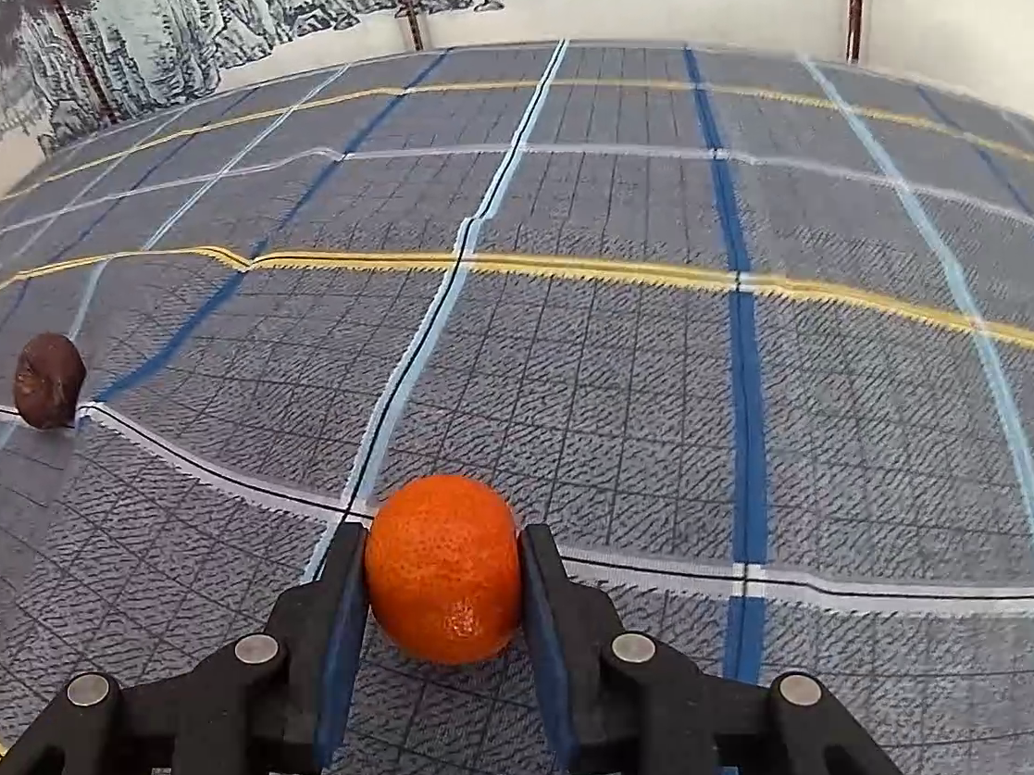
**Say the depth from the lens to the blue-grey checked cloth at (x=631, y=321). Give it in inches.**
About 7.0 in from the camera.

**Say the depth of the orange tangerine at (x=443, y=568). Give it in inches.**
About 3.8 in from the camera.

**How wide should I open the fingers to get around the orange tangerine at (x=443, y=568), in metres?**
Somewhere near 0.029 m.

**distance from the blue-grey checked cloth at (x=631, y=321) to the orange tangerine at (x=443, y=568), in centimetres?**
Somewhere around 11.4 cm.

